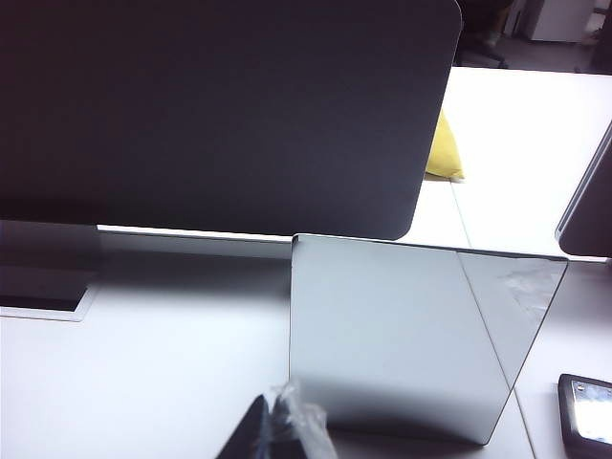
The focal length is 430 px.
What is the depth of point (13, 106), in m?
0.517
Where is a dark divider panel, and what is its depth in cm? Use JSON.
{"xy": [221, 106], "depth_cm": 48.5}
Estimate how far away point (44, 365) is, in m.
0.486
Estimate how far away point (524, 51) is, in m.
3.065
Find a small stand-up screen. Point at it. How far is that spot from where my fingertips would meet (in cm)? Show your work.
Where the fingertips would meet: pixel (270, 397), depth ≈ 9.6 cm
Small stand-up screen: pixel (392, 335), depth ≈ 35.0 cm
Ahead = object depth − fingertip depth = 35.0 − 9.6 = 25.4 cm
Right of the fingertips ≈ 7.4 cm
Down from the fingertips ≈ 4.9 cm
Total distance = √(ahead² + right² + down²) = √(25.4² + 7.4² + 4.9²) = 26.9 cm
